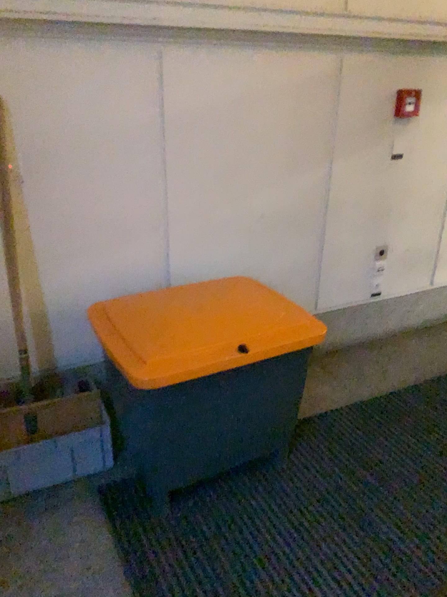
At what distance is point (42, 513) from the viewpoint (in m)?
1.89

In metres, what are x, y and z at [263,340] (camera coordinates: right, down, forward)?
(0.14, 0.17, 1.76)

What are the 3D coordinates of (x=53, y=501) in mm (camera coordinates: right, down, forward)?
(-663, 820, 1940)

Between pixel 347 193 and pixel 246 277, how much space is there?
28.7 inches

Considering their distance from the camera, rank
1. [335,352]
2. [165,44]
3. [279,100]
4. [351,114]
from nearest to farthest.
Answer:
[165,44]
[279,100]
[351,114]
[335,352]

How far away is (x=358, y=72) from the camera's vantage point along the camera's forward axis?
2434 millimetres

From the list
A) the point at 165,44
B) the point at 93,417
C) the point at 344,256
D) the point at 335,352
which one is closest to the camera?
the point at 165,44

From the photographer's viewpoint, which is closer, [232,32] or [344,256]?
[232,32]

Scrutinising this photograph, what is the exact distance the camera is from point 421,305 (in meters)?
3.26

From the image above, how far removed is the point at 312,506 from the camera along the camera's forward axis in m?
1.96

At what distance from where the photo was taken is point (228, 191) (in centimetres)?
235

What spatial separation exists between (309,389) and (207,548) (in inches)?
44.1

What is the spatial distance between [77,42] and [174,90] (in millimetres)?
418

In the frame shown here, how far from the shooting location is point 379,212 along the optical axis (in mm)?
2838

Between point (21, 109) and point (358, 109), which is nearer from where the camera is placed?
point (21, 109)

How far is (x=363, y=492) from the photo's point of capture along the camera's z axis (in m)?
2.03

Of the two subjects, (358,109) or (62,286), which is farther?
(358,109)

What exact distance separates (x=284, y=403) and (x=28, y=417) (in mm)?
1036

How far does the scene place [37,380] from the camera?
6.97 ft

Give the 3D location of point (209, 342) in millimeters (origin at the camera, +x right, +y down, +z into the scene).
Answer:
(-45, 176, 1715)

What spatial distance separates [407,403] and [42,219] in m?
1.99

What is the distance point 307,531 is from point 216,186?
150 cm

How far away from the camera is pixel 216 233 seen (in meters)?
2.40
